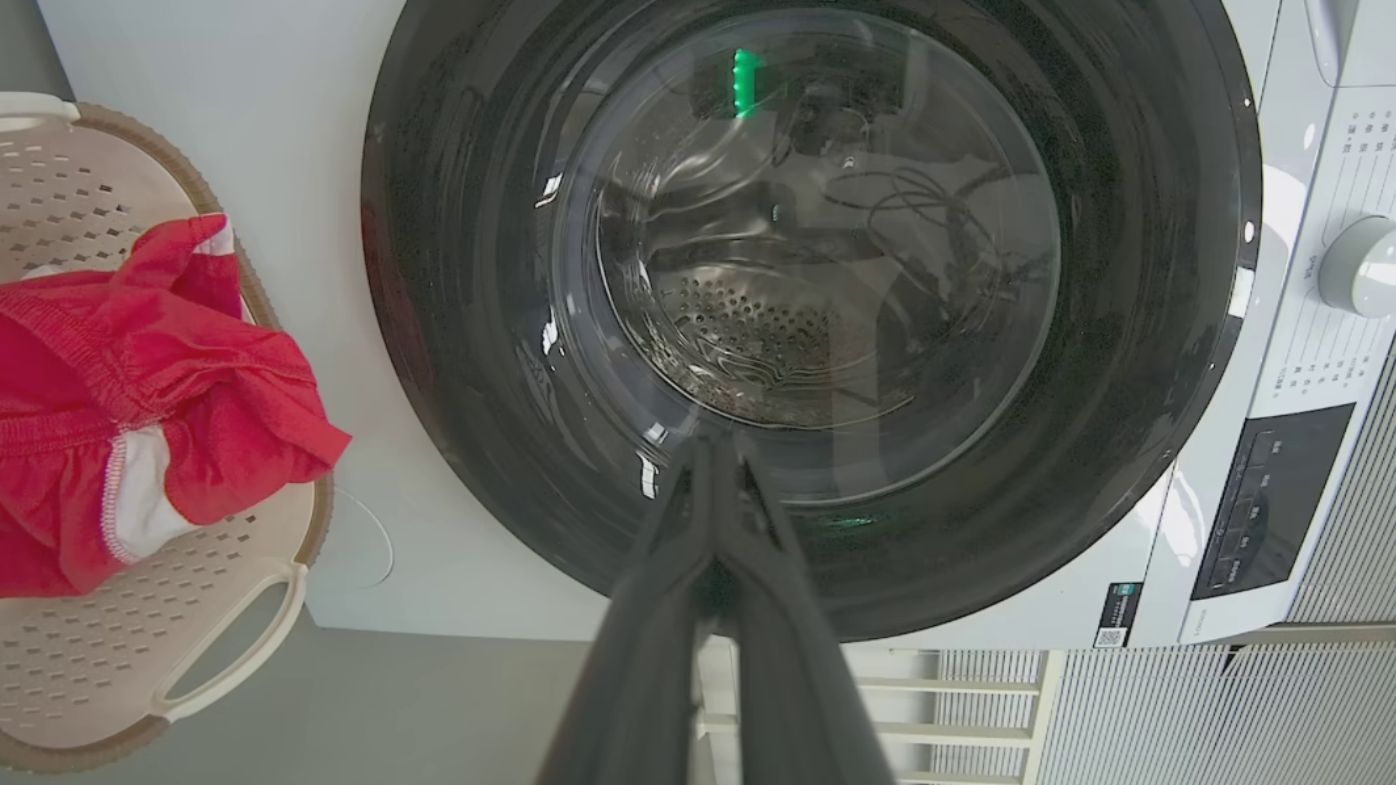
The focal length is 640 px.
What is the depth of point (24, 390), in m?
0.26
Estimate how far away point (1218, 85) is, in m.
0.27
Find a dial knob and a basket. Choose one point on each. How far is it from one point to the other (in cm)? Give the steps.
Dial knob: at (1371, 276), depth ≈ 30.2 cm
Basket: at (36, 177), depth ≈ 28.2 cm
Difference in the image plane ≈ 64.6 cm
Depth difference = 30.2 - 28.2 = 2.0 cm
Straight-line distance = √(difference in the image plane² + depth difference²) = √(64.6² + 2.0²) = 64.6 cm
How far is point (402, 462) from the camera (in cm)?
44.1
